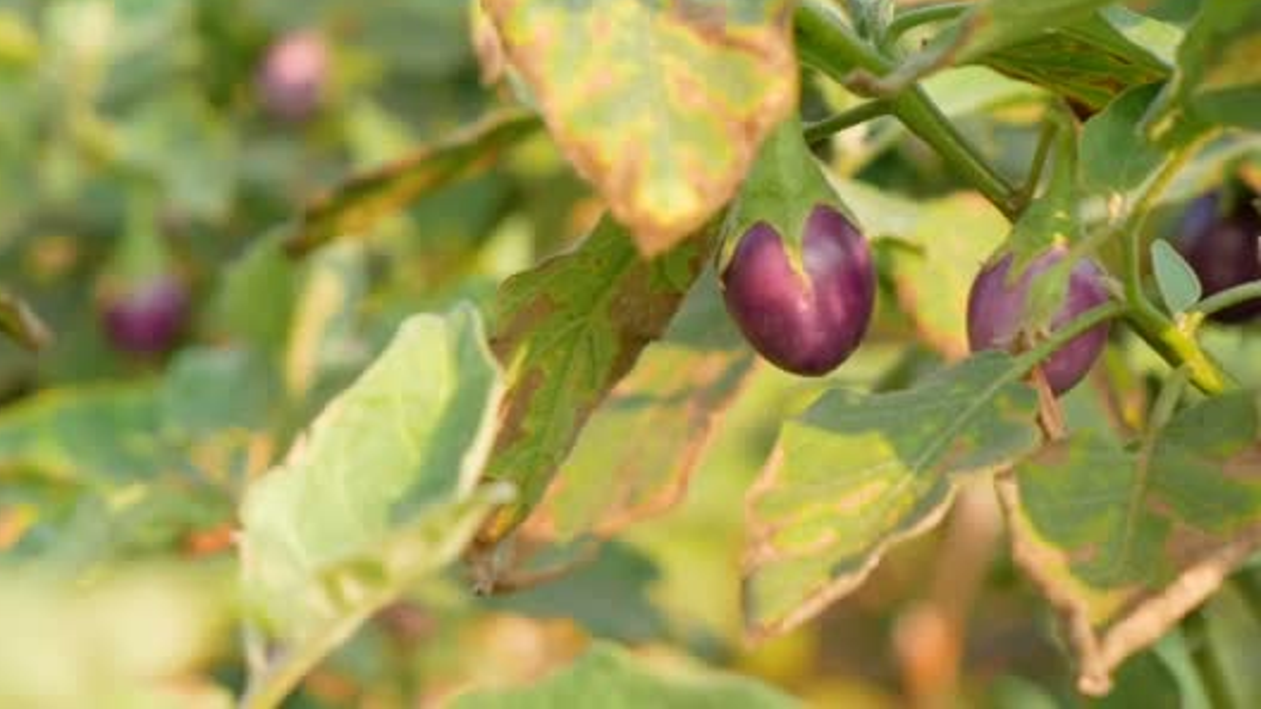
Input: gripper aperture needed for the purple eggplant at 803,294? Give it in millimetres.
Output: 46 millimetres
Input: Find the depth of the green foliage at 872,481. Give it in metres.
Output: 1.029 metres
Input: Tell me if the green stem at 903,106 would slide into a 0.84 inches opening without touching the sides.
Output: yes
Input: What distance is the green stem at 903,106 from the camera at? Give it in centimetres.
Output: 105.6 centimetres
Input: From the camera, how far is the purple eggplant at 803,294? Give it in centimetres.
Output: 104.9 centimetres
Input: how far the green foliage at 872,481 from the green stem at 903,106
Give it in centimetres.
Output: 11.6 centimetres
